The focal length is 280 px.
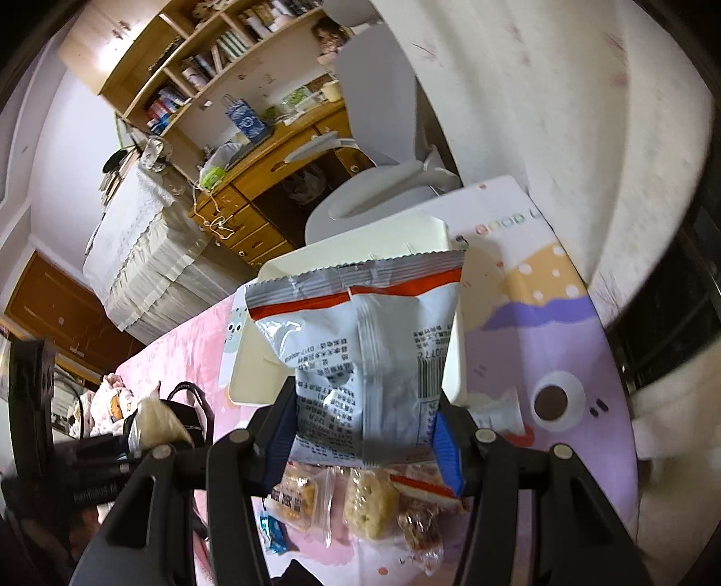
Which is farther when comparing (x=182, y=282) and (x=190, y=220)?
(x=182, y=282)

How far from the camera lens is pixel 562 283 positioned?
27.9cm

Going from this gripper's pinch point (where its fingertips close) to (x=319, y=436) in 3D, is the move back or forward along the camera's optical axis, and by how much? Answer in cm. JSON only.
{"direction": "back", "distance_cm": 2.7}

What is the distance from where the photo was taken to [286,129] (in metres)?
1.034

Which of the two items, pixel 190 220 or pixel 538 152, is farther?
pixel 190 220

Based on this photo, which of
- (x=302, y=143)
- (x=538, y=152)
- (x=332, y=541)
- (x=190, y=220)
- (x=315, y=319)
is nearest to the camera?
(x=315, y=319)

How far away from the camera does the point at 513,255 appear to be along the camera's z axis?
1.089ft

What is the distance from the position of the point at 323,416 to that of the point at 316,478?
0.252 meters

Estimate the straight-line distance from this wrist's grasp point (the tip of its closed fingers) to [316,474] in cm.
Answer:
24.0

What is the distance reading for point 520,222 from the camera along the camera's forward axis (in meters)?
0.348

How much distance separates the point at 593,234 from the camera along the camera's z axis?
206 mm

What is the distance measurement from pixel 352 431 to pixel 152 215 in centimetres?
169.6

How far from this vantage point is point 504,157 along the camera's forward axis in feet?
1.281

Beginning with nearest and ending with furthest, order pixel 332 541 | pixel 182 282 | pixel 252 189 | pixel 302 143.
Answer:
pixel 332 541 < pixel 302 143 < pixel 252 189 < pixel 182 282

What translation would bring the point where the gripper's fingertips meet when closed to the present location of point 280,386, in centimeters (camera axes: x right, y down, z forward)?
(-13.2, 8.6, 29.1)

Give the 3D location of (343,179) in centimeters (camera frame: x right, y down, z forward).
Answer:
(-11.4, -80.5, 155.7)

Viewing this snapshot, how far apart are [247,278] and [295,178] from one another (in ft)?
2.266

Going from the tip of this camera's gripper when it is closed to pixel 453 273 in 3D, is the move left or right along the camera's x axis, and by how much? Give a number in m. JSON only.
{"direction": "right", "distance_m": 0.032}

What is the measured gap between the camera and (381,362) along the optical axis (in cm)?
9.4

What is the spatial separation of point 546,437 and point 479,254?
10.06 inches

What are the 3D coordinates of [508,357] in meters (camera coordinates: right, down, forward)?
(0.166, 0.053, 0.280)

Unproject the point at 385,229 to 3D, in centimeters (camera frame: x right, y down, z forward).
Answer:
(3.2, -11.4, 37.7)

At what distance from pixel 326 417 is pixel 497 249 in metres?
0.347

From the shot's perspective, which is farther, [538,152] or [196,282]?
[196,282]

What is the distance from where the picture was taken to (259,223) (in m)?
1.339

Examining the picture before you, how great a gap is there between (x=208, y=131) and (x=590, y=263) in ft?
6.307

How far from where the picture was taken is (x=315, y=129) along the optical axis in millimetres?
958
